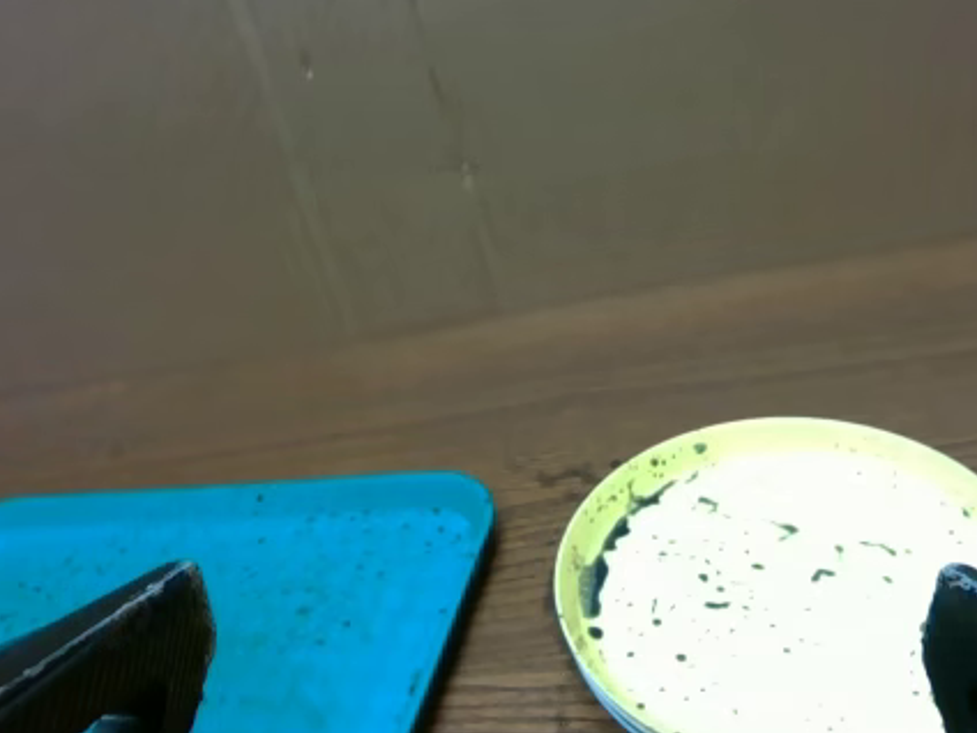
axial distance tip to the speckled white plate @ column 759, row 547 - 185 mm.
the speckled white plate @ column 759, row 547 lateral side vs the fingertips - Right.
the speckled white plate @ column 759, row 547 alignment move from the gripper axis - 83 mm to the right, 150 mm down.
